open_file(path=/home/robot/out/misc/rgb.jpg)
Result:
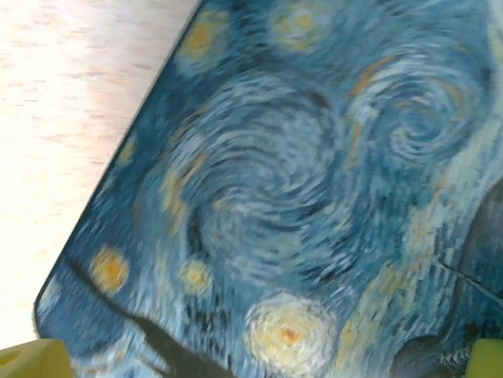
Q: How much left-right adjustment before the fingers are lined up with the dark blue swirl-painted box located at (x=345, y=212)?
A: 0.8 inches right
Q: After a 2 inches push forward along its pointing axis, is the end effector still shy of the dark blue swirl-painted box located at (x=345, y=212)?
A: no
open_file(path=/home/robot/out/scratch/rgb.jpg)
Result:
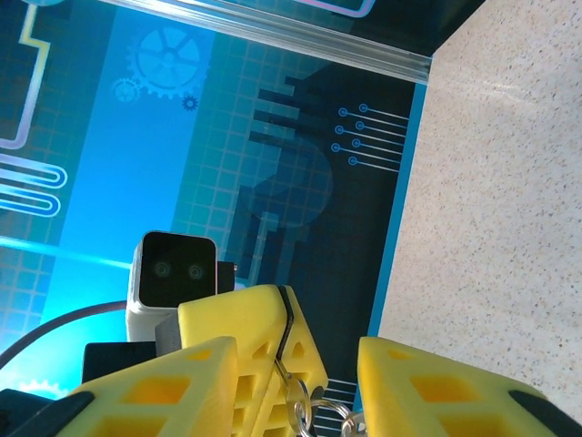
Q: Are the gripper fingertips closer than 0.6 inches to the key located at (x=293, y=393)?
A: no
